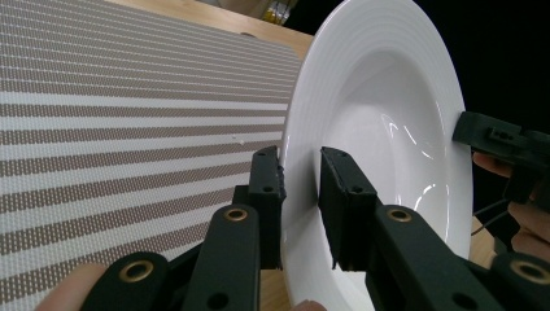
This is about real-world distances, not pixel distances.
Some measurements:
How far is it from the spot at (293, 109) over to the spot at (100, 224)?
14.1 cm
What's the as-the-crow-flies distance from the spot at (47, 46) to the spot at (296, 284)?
26.5 cm
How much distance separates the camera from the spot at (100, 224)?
16.4 cm
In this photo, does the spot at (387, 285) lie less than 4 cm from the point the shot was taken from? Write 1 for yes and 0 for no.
0
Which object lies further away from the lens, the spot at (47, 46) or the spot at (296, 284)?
the spot at (47, 46)
